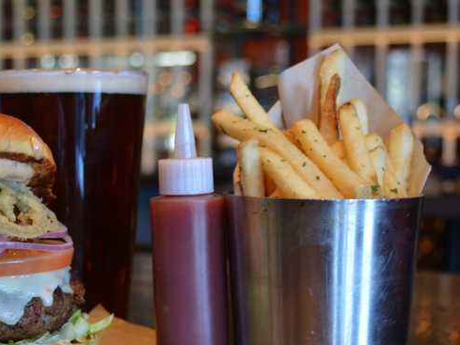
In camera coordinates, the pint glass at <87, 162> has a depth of 751 millimeters.
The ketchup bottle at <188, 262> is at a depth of 625 millimeters.
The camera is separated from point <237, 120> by 631 millimeters.
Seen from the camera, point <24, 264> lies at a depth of 619 millimeters.
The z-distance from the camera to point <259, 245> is 600 millimeters.
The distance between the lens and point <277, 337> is 599 millimeters.
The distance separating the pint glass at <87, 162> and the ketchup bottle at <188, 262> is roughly 147 millimeters.
